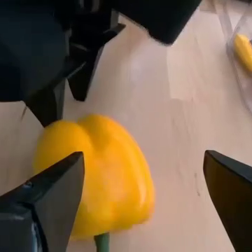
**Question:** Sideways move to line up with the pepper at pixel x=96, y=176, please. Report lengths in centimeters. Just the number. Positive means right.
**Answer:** -2.3

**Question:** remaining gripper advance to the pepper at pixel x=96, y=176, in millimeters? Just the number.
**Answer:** 13

